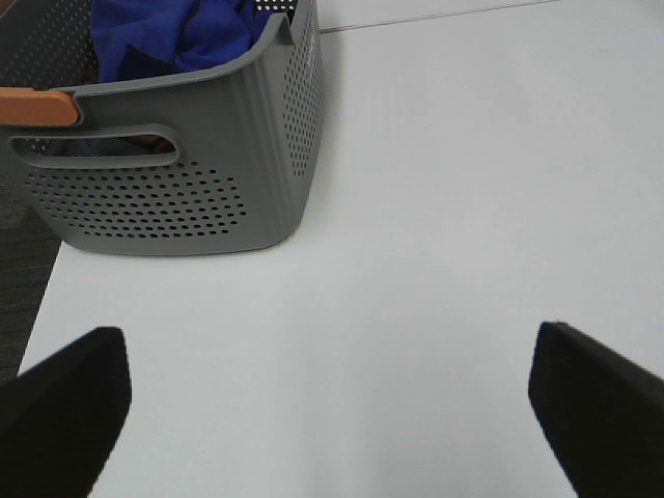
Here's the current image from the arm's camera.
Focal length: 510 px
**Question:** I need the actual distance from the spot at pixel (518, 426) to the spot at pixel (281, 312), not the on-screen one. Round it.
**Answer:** 0.19 metres

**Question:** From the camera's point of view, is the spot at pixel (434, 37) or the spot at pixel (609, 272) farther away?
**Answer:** The spot at pixel (434, 37)

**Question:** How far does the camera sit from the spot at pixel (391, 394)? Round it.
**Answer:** 0.37 metres

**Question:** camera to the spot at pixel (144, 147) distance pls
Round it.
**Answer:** 0.38 metres

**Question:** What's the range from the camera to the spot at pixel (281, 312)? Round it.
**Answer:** 0.42 metres

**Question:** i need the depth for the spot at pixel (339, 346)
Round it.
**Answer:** 0.40 metres

